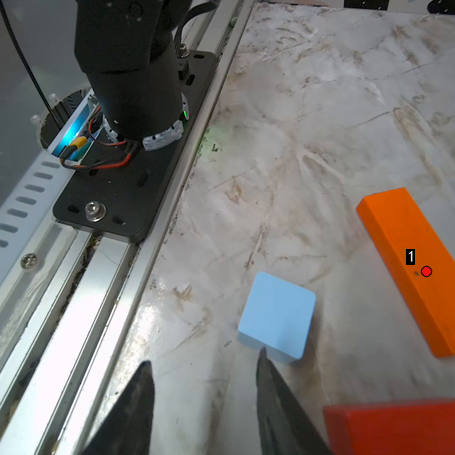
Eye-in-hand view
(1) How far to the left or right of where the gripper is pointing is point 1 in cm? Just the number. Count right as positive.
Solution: +11.9
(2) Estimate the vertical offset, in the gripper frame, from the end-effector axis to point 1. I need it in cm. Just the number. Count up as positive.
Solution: +0.2
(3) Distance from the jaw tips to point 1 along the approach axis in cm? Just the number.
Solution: 5.7
